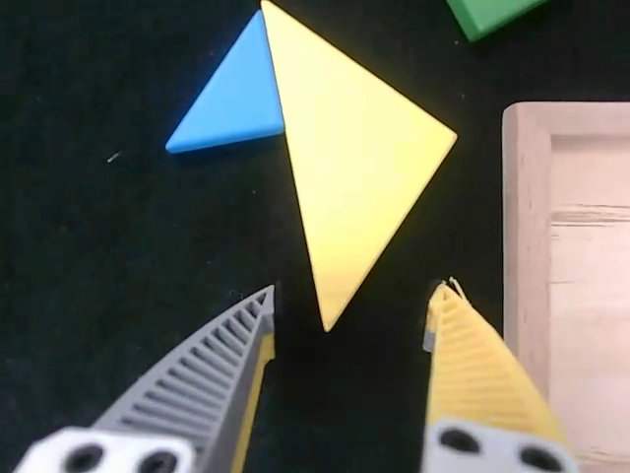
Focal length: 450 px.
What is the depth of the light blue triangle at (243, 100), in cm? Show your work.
Real size: about 2.5 cm
Opposite edges: (211, 78), (283, 128)
Size in pixels = sqrt((283 - 211)^2 + (128 - 78)^2) = 88 px
Distance from the camera = focal length * real size / size in pixels = 450 * 2.5 / 88 = 12.8 cm
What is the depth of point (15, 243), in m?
0.129
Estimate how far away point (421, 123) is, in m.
0.132
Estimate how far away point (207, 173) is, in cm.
13.2
